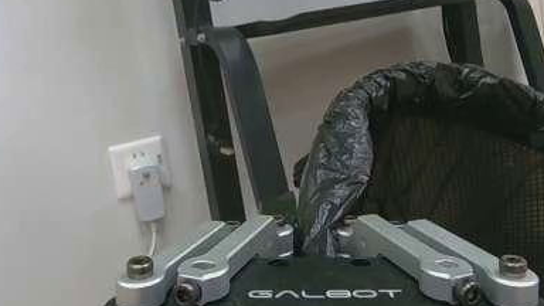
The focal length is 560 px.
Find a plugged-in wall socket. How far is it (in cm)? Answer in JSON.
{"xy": [142, 152], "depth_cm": 87.7}
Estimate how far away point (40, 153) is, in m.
0.82
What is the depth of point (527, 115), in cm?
28.1
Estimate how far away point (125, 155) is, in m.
0.87
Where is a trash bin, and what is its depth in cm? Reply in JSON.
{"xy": [463, 148], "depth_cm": 28.7}
